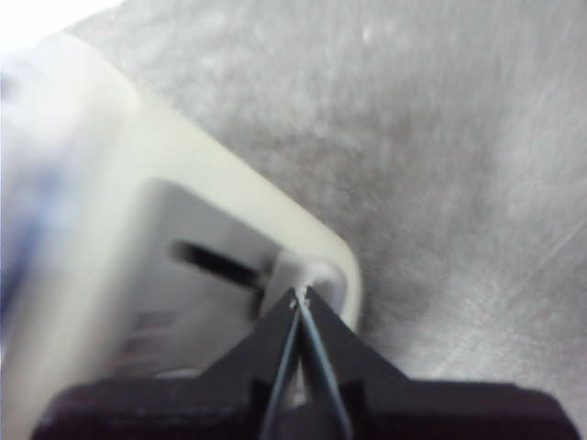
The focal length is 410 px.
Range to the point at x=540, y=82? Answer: 9.3 inches.
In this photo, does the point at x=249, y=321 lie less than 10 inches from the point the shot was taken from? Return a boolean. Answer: True
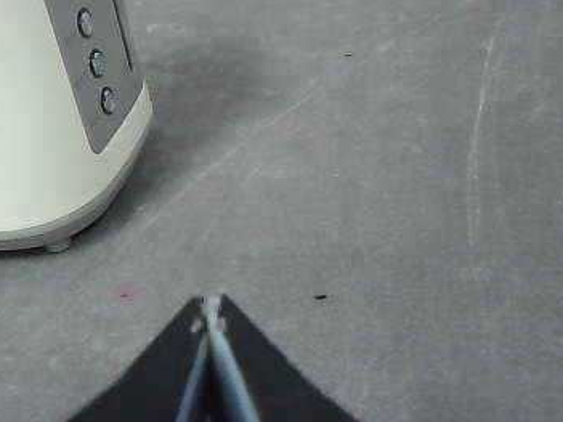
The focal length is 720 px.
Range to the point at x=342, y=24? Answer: 22.0 inches.
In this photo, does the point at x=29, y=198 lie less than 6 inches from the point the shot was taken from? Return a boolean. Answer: False
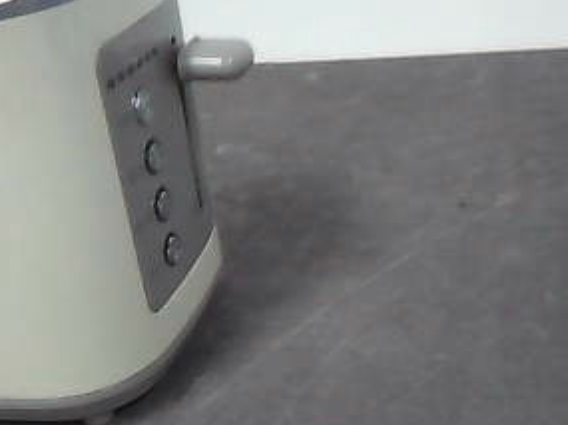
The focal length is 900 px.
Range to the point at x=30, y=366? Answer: 13.7 inches.
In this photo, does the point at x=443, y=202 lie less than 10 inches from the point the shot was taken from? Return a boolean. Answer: False
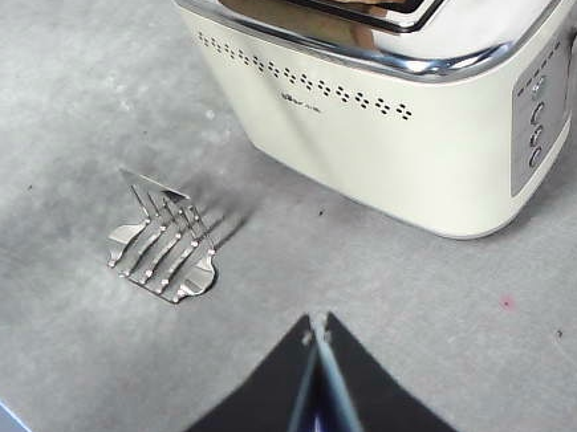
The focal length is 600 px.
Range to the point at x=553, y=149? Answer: 15.9 inches.
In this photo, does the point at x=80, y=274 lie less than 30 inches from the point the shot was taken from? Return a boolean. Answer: True
